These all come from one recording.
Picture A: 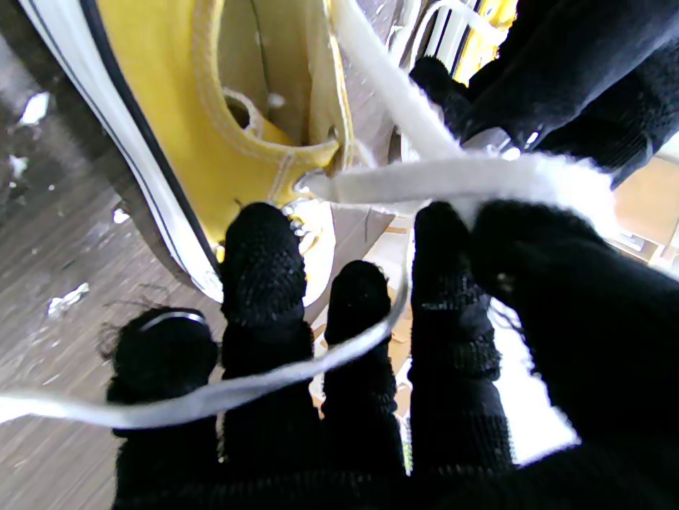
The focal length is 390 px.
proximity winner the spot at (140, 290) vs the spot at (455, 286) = spot at (455, 286)
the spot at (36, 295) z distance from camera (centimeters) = 13
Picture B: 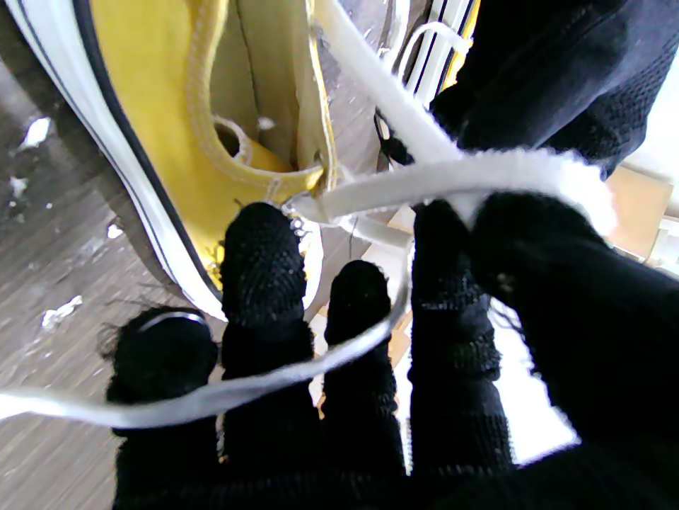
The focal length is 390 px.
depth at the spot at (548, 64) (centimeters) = 12
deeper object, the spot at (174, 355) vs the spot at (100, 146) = spot at (100, 146)
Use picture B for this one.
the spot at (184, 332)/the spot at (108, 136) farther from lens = spot at (108, 136)
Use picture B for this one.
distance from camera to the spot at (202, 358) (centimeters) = 8
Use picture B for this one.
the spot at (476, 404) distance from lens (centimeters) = 10
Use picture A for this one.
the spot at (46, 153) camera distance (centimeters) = 11
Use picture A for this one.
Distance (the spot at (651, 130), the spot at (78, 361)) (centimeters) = 24
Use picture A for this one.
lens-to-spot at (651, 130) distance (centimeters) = 14
